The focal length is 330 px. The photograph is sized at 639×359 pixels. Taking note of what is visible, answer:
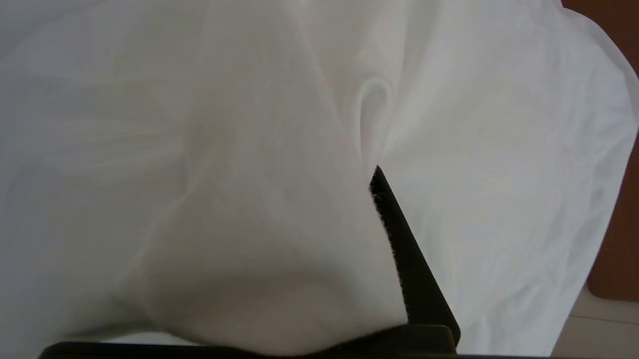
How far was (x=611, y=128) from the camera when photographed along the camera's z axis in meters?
0.337

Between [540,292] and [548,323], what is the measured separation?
3.3 centimetres

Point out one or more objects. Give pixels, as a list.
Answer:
- duvet (225, 174)

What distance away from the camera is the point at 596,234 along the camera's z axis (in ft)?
1.085

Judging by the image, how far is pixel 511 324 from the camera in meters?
0.308

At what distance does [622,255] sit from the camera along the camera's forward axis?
90.4 cm

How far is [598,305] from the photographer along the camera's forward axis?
94.0 cm

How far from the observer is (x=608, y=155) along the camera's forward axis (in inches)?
13.35

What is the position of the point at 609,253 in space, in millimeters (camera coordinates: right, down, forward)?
(817, 196, 919)

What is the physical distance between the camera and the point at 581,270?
330 mm

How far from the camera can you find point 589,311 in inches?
37.35

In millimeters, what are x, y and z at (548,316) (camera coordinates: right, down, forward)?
(224, 131, 320)
